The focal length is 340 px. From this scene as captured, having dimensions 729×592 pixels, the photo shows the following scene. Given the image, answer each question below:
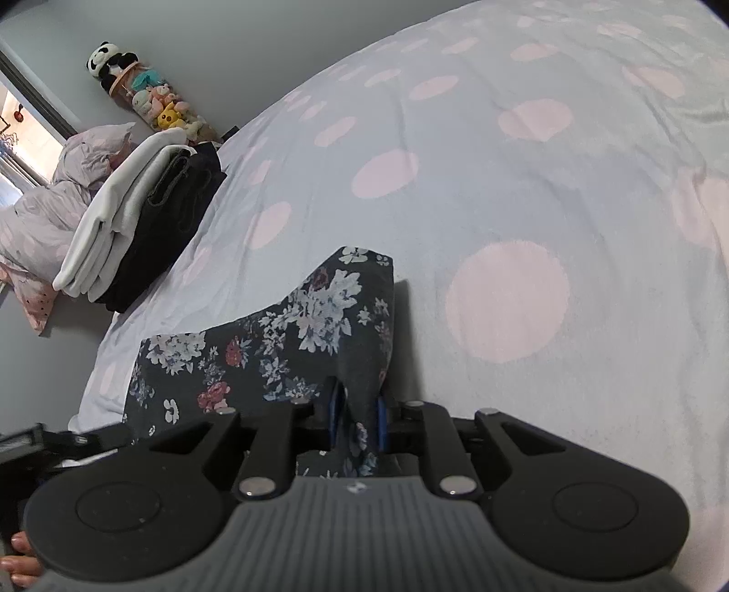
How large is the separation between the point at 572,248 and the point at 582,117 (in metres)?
0.15

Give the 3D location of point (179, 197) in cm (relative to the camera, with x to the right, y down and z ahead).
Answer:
(-30.4, -20.1, 50.4)

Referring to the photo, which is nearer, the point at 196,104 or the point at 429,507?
the point at 429,507

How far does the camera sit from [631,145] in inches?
6.58

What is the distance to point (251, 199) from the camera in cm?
46.7

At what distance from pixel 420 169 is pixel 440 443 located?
26.1 cm

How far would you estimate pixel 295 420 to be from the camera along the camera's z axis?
91 millimetres

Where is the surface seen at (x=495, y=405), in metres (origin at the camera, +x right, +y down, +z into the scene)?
(0.064, 0.042, 0.151)

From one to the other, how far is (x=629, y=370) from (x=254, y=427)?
15.5cm

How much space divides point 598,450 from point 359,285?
132 millimetres

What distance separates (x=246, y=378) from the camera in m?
0.21

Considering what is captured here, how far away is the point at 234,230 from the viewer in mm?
439

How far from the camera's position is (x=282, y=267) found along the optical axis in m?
0.32

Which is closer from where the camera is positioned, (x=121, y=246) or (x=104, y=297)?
(x=121, y=246)

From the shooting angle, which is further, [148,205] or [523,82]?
[148,205]

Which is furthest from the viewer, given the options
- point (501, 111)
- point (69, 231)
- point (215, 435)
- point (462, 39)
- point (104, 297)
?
point (69, 231)

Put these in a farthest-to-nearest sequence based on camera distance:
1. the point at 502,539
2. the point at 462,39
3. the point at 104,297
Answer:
the point at 104,297 > the point at 462,39 > the point at 502,539

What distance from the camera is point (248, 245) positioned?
38.4 centimetres

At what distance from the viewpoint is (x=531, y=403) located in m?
0.14

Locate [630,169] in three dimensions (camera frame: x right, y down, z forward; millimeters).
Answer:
(181, -98, 162)

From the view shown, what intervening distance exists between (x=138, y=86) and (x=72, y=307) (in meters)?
1.29

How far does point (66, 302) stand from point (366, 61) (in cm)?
150.5

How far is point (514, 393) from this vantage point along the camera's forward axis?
0.15m
